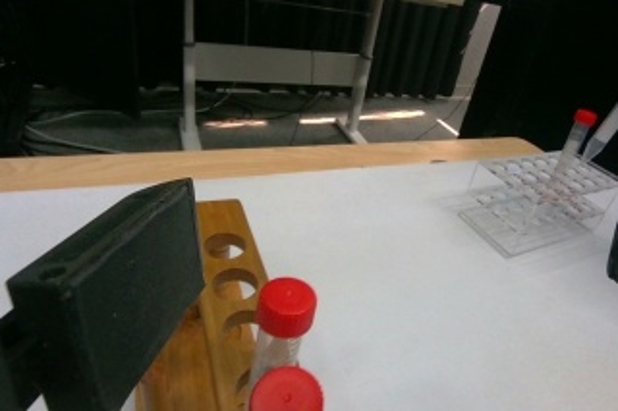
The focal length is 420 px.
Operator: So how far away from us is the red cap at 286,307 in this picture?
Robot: Around 14.3 centimetres.
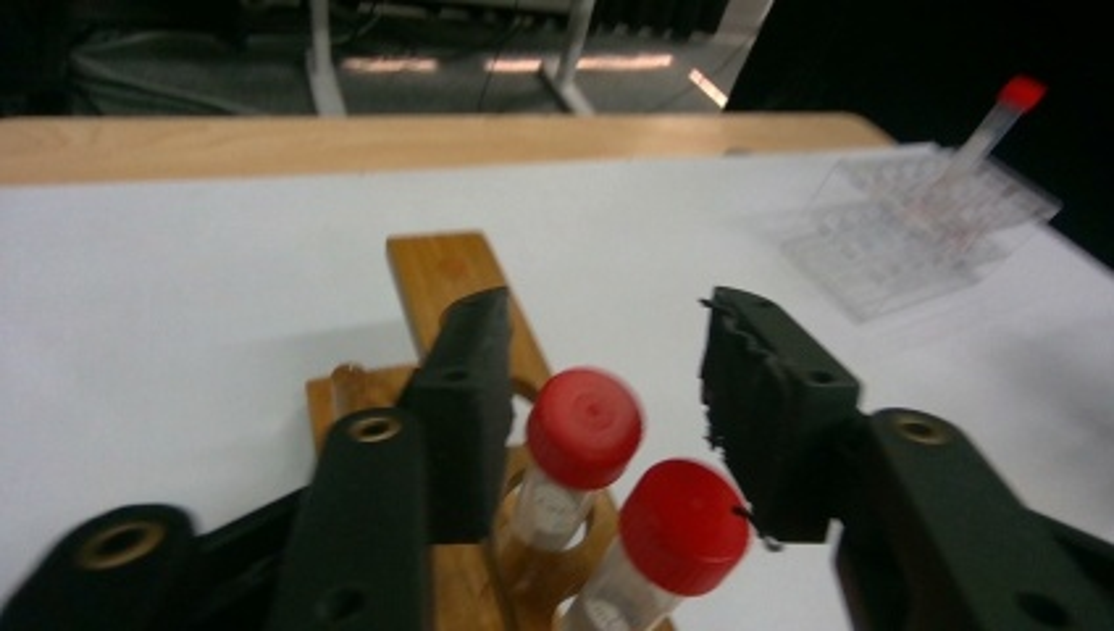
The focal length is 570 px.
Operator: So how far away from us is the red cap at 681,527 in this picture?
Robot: Around 9.2 centimetres.
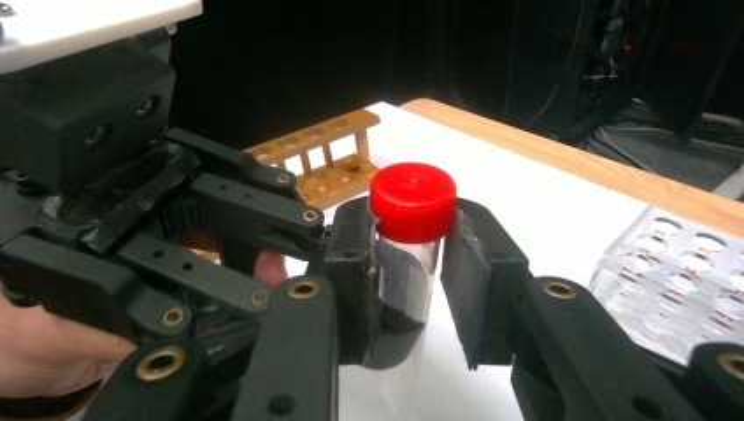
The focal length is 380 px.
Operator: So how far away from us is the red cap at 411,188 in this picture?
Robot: Around 8.0 centimetres.
